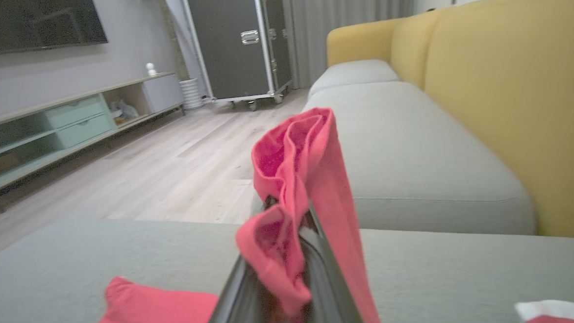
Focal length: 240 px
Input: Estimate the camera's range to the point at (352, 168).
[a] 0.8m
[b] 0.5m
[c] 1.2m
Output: b
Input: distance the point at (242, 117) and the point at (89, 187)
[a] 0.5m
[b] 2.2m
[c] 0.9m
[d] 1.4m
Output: d
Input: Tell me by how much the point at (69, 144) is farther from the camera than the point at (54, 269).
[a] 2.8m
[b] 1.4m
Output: b
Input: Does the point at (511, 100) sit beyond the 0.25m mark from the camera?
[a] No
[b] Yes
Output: b
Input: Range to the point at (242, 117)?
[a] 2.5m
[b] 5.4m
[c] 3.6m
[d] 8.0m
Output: a
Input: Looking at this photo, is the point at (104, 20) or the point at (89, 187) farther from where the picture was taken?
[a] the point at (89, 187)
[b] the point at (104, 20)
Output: b
